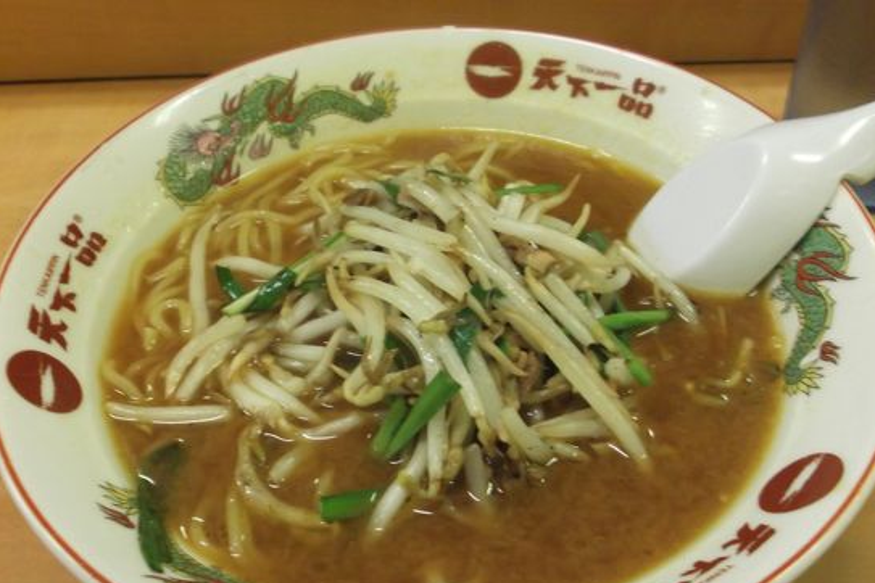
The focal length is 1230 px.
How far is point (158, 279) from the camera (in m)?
0.33
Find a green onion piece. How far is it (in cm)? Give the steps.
Position in the image: (155, 501)
Edge pixels: (150, 567), (163, 445)
Size in pixels = sqrt((163 - 150)**2 + (567 - 445)**2) = 123 px
Physical size ~ 2.8 cm
Depth = focal length * physical size / size in pixels = 1230 * 2.8 / 123 = 28.0 cm
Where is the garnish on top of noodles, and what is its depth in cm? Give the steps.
Position in the image: (421, 337)
Edge pixels: (107, 405), (692, 308)
Size in pixels = sqrt((692 - 107)**2 + (405 - 308)**2) = 593 px
Physical size ~ 14.6 cm
Depth = focal length * physical size / size in pixels = 1230 * 14.6 / 593 = 30.3 cm
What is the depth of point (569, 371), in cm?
29.2
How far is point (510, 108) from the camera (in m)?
0.37
